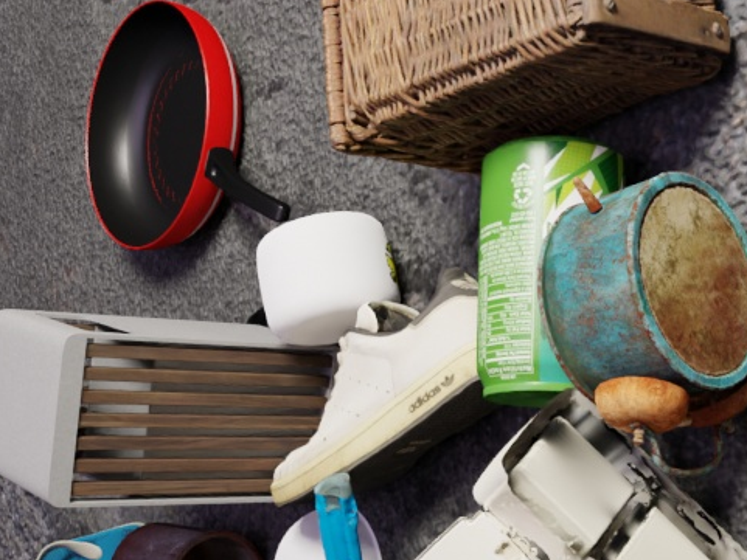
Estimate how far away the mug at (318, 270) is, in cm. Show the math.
Edges: (258, 286), (398, 286)
Actual size across the line of sight ≈ 9.8 cm
Size in pixels = 398 − 258 = 140 px
Focal length ≈ 1430 px
Distance = focal length × actual size ÷ size in pixels = 1430 × 9.8 ÷ 140 = 100.1 cm
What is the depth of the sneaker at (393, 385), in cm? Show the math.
Edges: (473, 277), (276, 503)
Actual size across the line of sight ≈ 19.9 cm
Size in pixels = √((473 − 276)² + (503 − 277)²) = 300 px
Distance = focal length × actual size ÷ size in pixels = 1430 × 19.9 ÷ 300 = 94.9 cm
